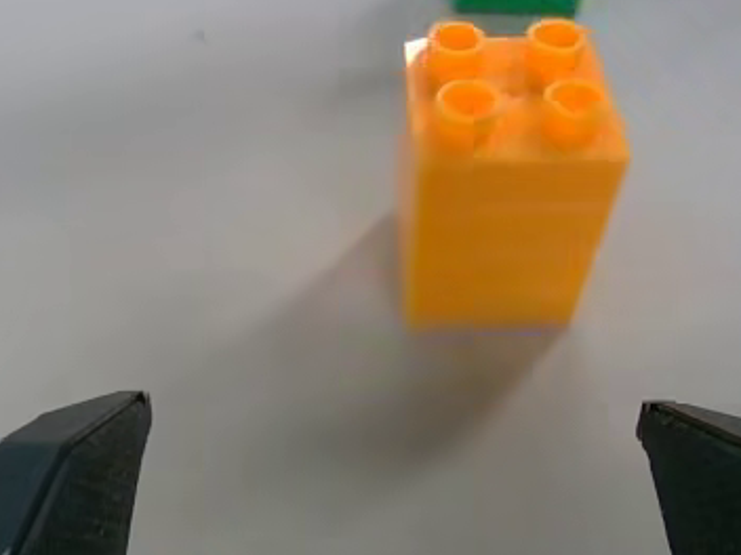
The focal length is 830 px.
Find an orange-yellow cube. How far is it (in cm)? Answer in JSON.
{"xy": [514, 139], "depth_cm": 12.7}
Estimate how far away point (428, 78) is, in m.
0.136
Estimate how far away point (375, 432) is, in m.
0.135
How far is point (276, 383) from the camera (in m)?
0.141
